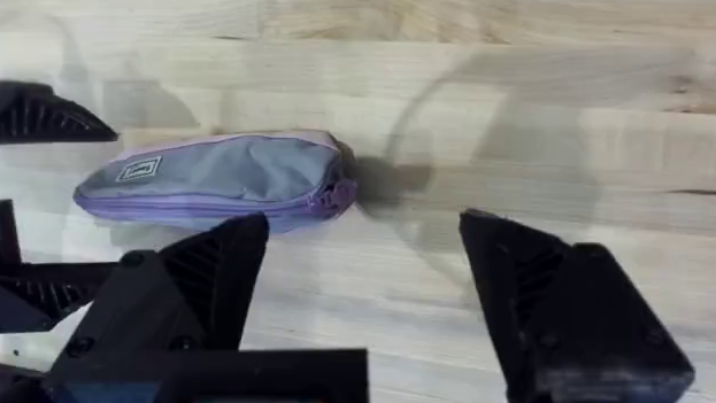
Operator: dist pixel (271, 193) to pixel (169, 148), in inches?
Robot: Approx. 4.5 inches
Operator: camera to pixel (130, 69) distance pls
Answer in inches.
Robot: Approx. 15.6 inches
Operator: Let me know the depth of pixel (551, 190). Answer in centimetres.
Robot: Approx. 33.8 centimetres
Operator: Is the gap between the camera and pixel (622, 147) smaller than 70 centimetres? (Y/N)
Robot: Y
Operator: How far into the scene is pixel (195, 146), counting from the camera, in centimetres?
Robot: Approx. 34.3 centimetres
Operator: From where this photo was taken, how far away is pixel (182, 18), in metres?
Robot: Approx. 0.376 metres
